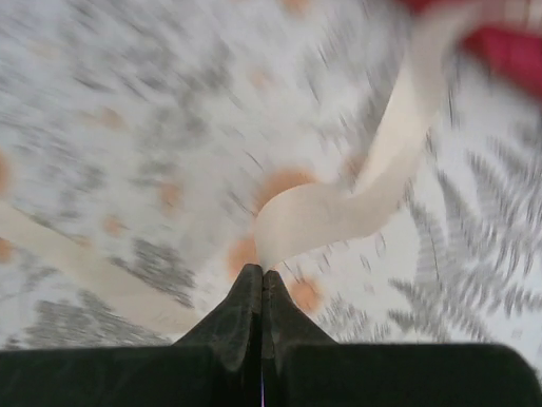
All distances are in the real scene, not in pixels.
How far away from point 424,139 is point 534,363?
140mm

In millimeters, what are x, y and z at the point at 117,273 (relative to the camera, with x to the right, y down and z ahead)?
(-104, 48, 275)

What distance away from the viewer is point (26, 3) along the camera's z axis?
27.3cm

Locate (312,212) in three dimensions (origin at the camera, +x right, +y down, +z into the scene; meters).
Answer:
(0.025, 0.005, 0.247)

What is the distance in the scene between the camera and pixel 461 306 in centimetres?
23.5

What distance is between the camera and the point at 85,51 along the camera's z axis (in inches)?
10.52

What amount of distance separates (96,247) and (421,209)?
0.210m

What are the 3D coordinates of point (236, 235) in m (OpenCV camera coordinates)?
(-0.021, 0.020, 0.257)

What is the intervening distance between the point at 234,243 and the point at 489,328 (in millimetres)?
156

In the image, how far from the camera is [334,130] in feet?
0.792

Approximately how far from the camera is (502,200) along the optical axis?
0.746 feet

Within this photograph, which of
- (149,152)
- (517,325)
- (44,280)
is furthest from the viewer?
(44,280)

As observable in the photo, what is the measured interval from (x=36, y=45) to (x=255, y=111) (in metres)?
0.157

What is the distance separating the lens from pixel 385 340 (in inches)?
9.63

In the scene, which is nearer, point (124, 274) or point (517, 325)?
point (517, 325)

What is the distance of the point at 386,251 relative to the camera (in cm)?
24.1

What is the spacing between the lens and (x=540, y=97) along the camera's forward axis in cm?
21.5

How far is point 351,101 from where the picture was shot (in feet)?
0.783

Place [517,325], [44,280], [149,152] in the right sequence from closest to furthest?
[517,325] < [149,152] < [44,280]

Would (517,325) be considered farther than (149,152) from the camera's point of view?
No

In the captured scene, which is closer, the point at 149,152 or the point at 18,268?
the point at 149,152

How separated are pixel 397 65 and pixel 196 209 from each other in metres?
0.144
